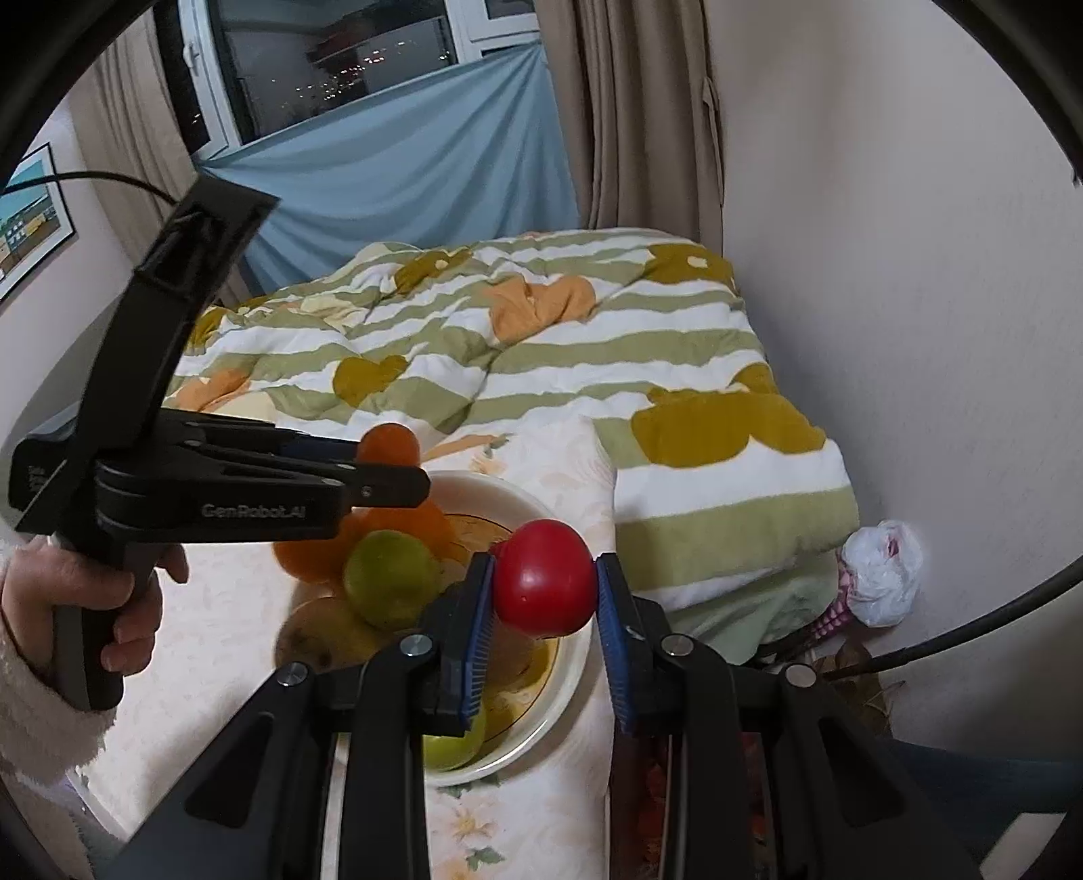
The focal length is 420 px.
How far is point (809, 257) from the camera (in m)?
0.611
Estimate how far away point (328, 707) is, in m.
0.061
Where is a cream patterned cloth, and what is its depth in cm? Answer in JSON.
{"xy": [535, 820], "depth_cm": 16.0}
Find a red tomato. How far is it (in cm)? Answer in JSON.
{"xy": [543, 581], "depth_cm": 10.5}
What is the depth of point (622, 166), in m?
0.963
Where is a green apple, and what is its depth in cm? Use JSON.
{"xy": [389, 575], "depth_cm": 18.6}
